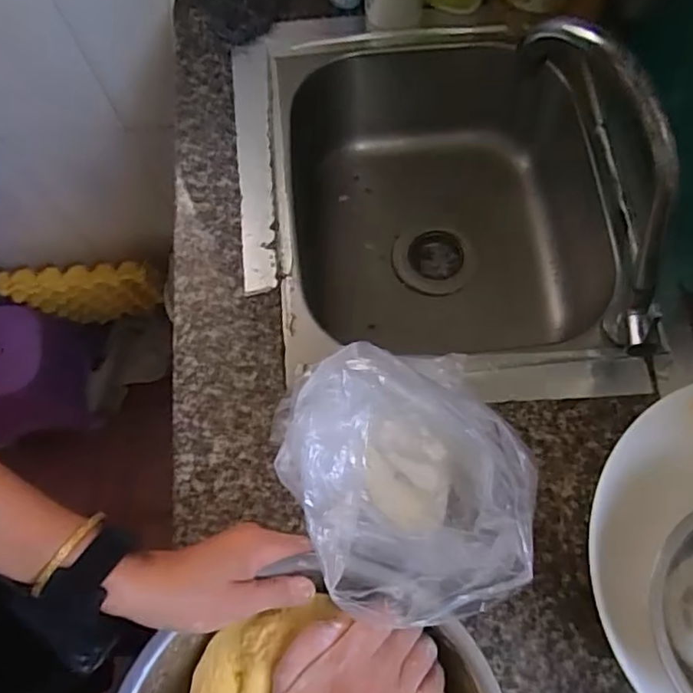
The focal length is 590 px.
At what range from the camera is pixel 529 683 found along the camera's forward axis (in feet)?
1.472

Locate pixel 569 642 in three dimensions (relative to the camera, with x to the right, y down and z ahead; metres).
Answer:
(0.184, 0.244, 0.459)

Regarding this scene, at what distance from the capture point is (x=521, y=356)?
0.552 metres

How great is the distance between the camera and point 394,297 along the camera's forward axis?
0.769m

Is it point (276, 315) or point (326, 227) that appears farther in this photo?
point (326, 227)

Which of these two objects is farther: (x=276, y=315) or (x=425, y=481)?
(x=276, y=315)

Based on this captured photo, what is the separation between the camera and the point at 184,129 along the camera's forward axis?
669 millimetres

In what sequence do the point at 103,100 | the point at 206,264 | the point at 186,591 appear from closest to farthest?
1. the point at 186,591
2. the point at 206,264
3. the point at 103,100

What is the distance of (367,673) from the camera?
376 mm

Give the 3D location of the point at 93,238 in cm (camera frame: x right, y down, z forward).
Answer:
(-47.9, -20.4, 119.9)

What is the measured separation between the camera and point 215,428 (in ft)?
1.787

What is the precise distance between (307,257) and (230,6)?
11.53 inches

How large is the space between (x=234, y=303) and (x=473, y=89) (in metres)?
0.413

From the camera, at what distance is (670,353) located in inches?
21.13

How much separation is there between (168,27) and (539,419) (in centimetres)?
66.2

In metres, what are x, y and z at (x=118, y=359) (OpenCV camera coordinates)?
(-0.513, 0.035, 1.405)

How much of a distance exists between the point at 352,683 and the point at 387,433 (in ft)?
0.618

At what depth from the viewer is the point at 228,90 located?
2.251ft

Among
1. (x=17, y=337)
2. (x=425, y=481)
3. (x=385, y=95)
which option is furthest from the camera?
(x=17, y=337)

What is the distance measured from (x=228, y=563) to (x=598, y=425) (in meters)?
0.342

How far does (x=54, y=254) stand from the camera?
1.240 m

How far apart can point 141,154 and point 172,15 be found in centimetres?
26.2
